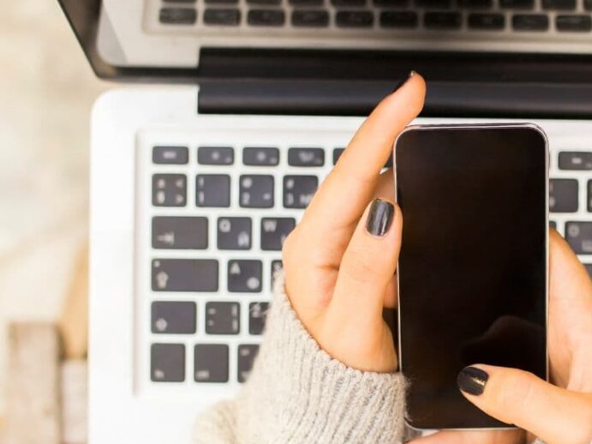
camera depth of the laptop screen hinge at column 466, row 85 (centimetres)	47.0
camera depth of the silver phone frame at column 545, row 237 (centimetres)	42.5
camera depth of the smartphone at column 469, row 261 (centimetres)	42.9
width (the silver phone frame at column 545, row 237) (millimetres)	59
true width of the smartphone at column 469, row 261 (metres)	0.058
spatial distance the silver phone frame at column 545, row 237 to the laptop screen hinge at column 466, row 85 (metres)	0.088
